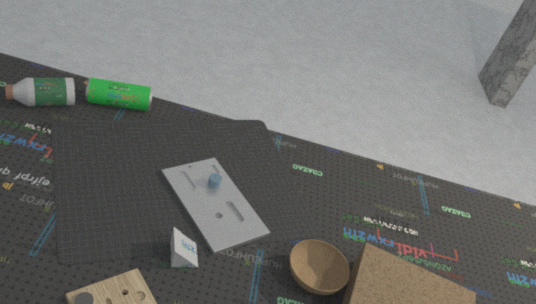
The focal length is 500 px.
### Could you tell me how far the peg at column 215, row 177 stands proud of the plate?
18 millimeters

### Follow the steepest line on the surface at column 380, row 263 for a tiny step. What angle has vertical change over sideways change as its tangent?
0°

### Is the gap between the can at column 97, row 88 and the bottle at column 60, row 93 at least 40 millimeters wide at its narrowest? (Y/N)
N

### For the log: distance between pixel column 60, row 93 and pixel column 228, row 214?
423 millimeters

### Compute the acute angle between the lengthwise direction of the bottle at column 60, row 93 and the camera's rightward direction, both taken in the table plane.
23°

